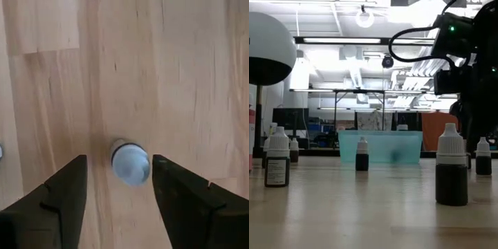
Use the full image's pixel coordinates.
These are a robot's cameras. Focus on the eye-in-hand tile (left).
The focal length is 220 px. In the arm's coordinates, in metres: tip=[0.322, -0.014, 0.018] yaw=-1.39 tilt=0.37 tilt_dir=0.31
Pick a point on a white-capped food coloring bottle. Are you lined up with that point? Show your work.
White-capped food coloring bottle: pixel (129, 161)
Going straight down, the gripper lands at: (121, 163)
Gap right in the image: about 0.003 m
Gap up in the image: about 0.002 m
Image right, in the arm's axes = (cos(yaw), sin(yaw)) = (cos(-1.39), sin(-1.39)) = (0.180, -0.984)
Image up, in the arm's axes = (-sin(yaw), cos(yaw)) = (0.984, 0.180)
Move = gap right * image right + gap up * image up = 0.003 * (0.180, -0.984) + 0.002 * (0.984, 0.180) = (0.003, -0.003) m
Goal = tip + move = (0.322, -0.014) + (0.003, -0.003) = (0.325, -0.017) m
Length of the move = sqrt(0.003^2 + (-0.003)^2) = 0.004 m
Lined up (within 0.02 m)? 0.004 < 0.02, so yes
